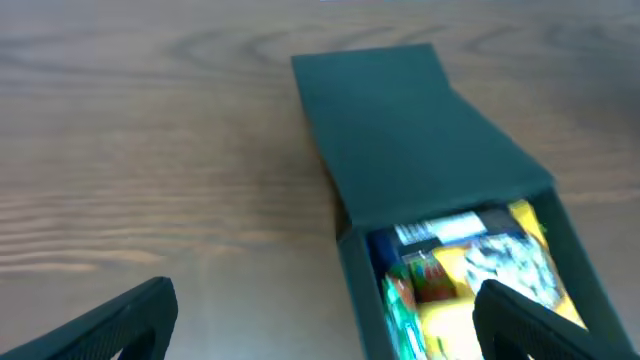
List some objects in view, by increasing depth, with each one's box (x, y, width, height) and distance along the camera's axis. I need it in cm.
yellow snack packet: [419, 298, 64, 62], 24.0 cm
green snack packet: [382, 269, 45, 91], 24.3 cm
yellow snack packet: [430, 200, 155, 128], 28.5 cm
dark green box: [292, 45, 339, 315], 33.9 cm

